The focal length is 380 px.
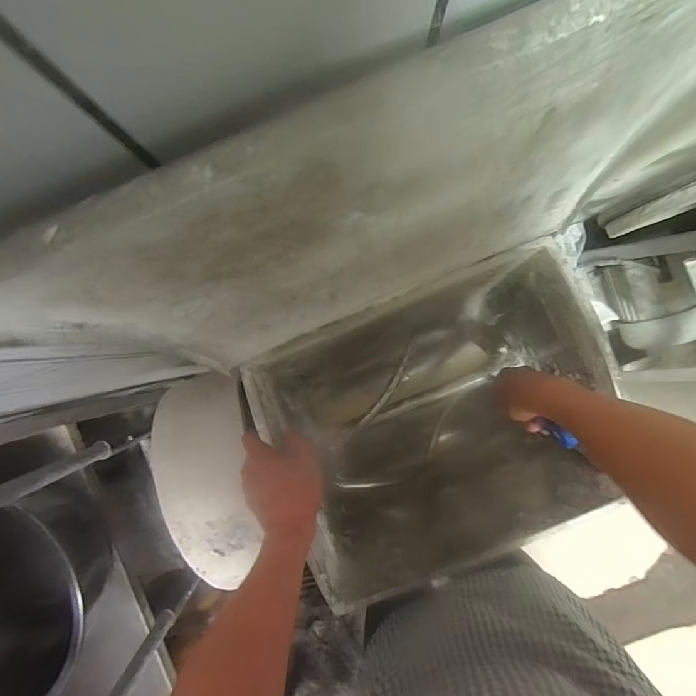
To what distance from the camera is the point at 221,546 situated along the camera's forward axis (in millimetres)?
517

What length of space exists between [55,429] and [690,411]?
3.982 ft

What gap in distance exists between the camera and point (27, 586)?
2.068 ft

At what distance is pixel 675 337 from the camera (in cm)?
87.3

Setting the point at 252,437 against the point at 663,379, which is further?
the point at 663,379

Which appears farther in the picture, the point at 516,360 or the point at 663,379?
the point at 663,379

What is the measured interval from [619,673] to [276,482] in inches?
16.16

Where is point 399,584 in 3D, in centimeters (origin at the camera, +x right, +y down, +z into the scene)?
(6.3, 28.8, 46.5)

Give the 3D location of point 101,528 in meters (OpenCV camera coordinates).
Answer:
(-0.400, 0.293, 0.618)

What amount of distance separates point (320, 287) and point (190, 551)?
16.13 inches

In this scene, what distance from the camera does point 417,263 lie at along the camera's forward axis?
1.232ft

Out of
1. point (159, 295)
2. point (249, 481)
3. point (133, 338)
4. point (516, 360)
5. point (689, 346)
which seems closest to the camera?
point (159, 295)

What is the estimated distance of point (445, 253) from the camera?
38.3cm

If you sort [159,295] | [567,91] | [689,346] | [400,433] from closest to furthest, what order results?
1. [567,91]
2. [159,295]
3. [400,433]
4. [689,346]

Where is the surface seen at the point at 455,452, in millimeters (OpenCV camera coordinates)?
(181, 176, 642)

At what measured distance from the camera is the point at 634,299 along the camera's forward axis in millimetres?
869

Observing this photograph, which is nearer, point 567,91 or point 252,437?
point 567,91

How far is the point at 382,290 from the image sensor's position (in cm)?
40.9

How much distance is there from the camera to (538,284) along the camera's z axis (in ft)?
1.610

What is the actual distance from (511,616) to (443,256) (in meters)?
0.451

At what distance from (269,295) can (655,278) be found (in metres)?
0.907

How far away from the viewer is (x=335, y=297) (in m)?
0.377

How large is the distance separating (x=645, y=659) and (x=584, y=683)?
2.833ft
